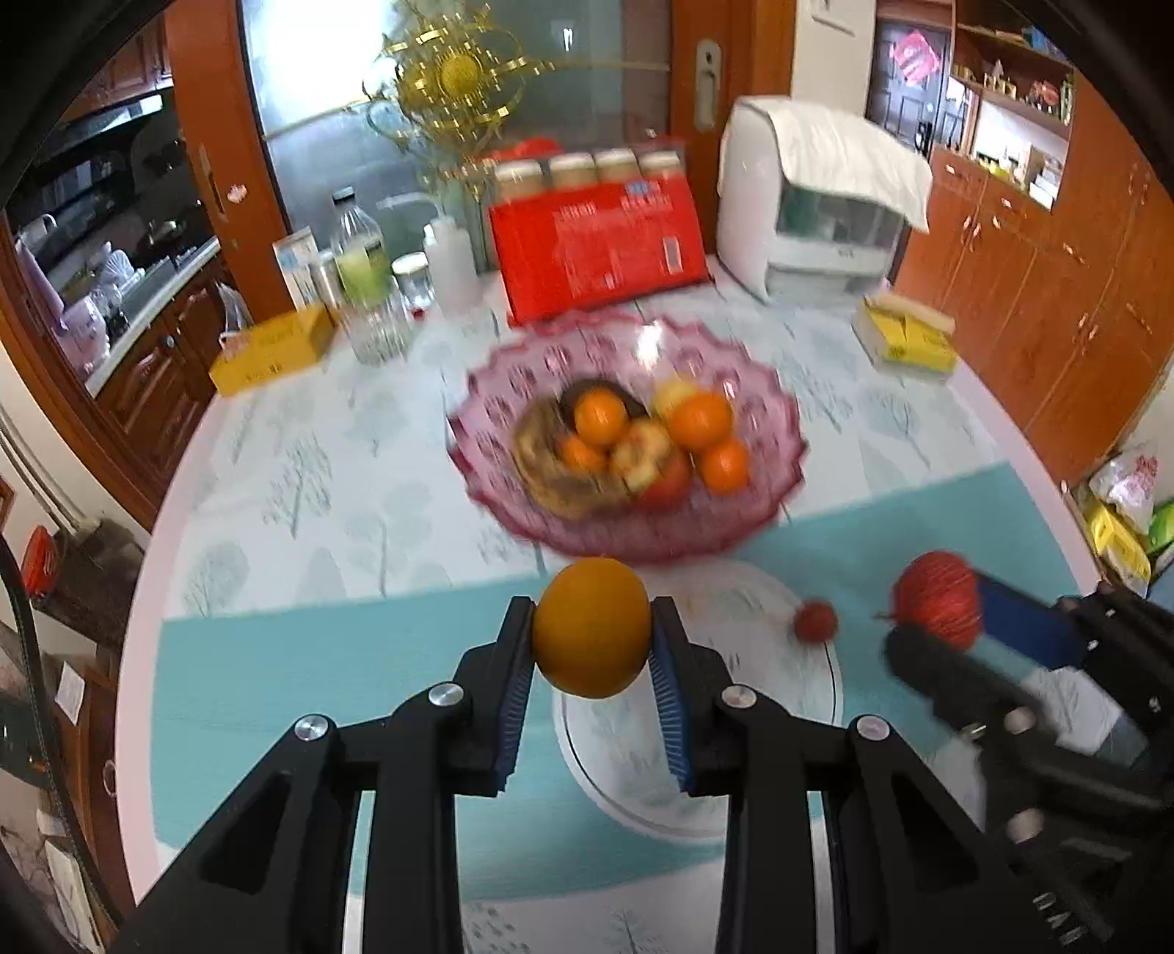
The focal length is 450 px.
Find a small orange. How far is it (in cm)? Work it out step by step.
Location: (723, 468)
Edges: (714, 446), (738, 491)
Apparent size = sqrt((738 - 714)^2 + (491 - 446)^2) = 51 px
True size ≈ 3.6 cm
Depth = focal length * true size / apparent size = 450 * 3.6 / 51 = 31.8 cm
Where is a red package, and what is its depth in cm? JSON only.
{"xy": [601, 243], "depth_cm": 47.5}
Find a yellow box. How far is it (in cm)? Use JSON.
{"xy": [283, 346], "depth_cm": 47.5}
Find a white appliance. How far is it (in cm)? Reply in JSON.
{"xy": [821, 194], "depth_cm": 41.6}
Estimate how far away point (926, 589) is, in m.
0.092
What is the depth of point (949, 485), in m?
0.368
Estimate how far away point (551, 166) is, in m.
0.427
